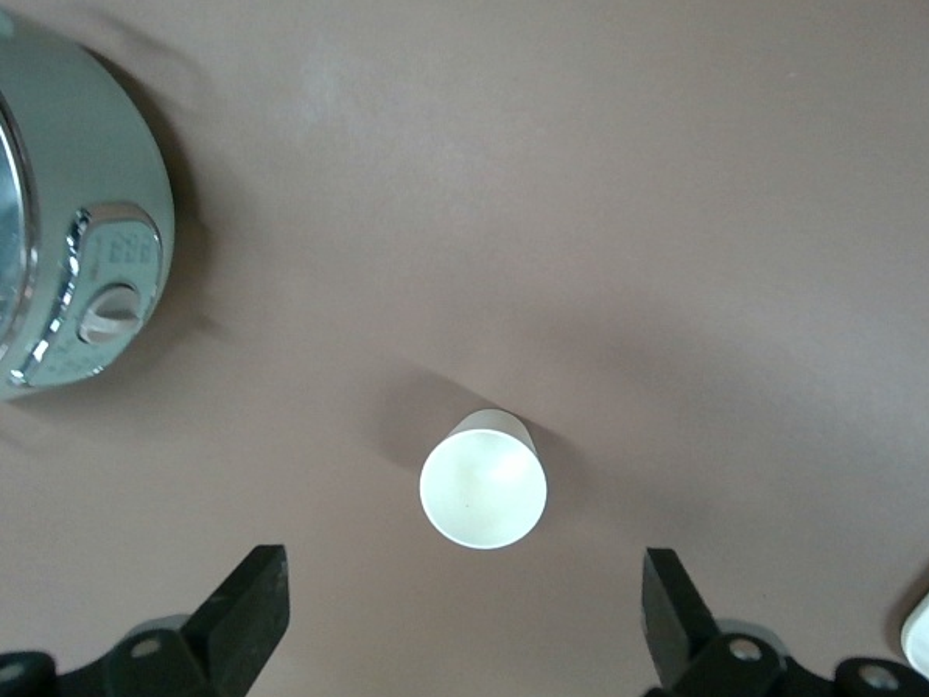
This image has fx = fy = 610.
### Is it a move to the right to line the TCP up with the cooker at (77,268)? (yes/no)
no

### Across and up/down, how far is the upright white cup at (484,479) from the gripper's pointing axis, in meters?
Move the gripper 0.001 m to the left and 0.035 m down.

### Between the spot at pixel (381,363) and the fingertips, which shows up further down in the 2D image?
In the 2D image, the fingertips appear further down.

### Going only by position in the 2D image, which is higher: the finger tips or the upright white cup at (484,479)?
In the 2D image, the upright white cup at (484,479) appears higher than the finger tips.

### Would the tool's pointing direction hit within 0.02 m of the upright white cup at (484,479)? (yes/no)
no

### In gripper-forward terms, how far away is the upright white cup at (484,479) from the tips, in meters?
I'd say 0.206 m.

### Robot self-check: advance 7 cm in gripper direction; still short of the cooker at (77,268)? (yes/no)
yes

